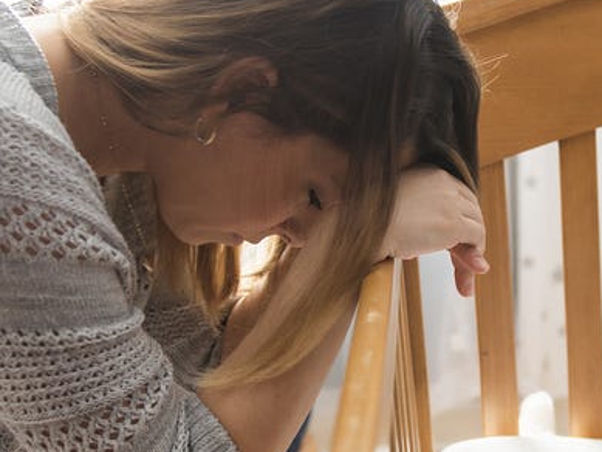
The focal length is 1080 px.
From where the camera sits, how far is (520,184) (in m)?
2.18

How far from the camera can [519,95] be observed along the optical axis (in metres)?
1.24

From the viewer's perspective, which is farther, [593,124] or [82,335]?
[593,124]

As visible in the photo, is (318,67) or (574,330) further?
(574,330)

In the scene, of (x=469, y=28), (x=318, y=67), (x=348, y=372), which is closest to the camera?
(x=348, y=372)

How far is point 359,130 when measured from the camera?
0.77m

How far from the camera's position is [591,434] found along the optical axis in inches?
53.8

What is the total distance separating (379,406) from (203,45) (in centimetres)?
28

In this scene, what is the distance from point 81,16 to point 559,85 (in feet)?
2.05

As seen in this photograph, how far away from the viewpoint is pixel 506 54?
4.04 feet

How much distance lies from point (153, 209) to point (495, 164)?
1.63 feet

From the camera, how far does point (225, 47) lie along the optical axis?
0.74 meters

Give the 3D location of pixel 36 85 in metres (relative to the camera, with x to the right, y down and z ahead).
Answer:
(-0.17, -0.09, 0.77)

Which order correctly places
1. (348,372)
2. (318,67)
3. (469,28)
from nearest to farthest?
1. (348,372)
2. (318,67)
3. (469,28)

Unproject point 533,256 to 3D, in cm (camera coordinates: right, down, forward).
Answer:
(48, 6, 220)

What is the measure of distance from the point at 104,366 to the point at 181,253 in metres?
0.27

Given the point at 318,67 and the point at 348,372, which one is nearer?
the point at 348,372

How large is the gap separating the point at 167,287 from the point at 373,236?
9.4 inches

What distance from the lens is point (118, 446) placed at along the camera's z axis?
69cm

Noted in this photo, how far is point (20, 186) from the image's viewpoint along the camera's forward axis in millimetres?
666

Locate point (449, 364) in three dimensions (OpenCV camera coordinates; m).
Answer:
(0.31, 0.29, 2.26)

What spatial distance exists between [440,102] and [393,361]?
0.20 m

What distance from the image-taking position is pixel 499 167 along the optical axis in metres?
1.26
